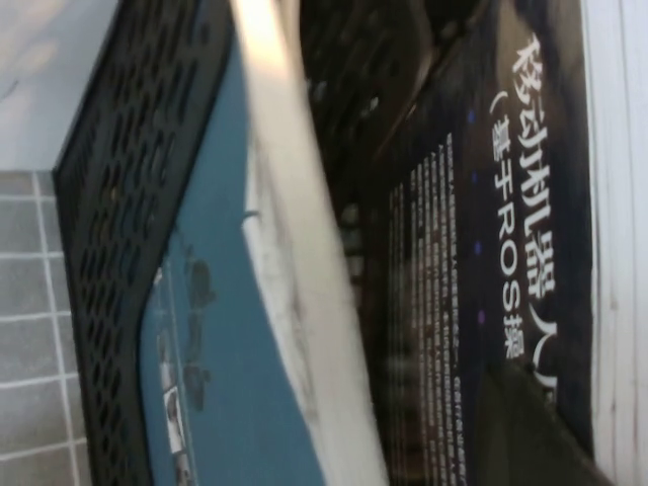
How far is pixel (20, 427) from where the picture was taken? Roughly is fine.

370 millimeters

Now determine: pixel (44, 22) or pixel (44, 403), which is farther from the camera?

Pixel (44, 403)

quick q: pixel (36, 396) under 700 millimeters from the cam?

Yes

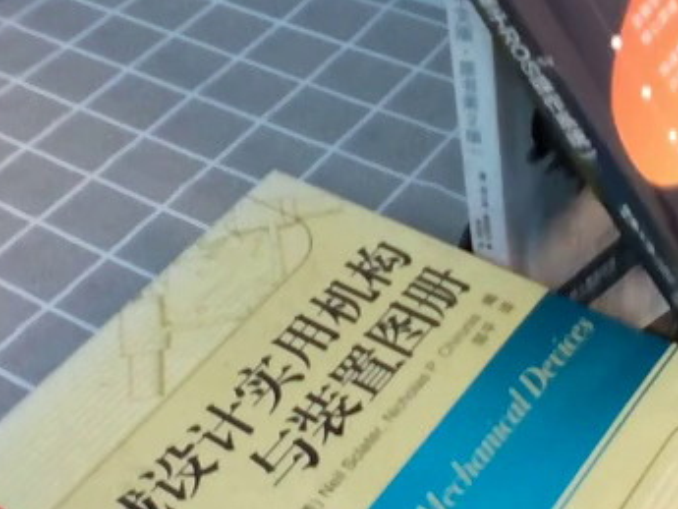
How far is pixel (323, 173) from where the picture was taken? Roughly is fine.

549 millimeters

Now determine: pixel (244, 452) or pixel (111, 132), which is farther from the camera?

Pixel (111, 132)

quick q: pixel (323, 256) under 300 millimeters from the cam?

No

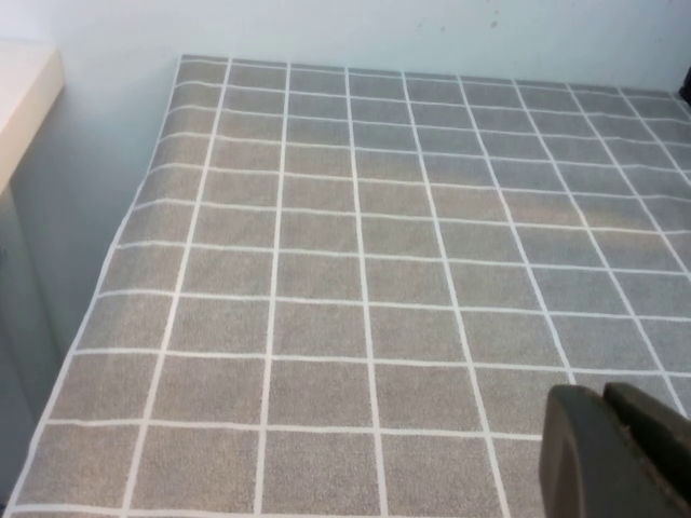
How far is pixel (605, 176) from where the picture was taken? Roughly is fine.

477 millimeters

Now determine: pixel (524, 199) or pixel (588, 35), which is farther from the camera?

Pixel (588, 35)

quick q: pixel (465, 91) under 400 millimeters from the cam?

No

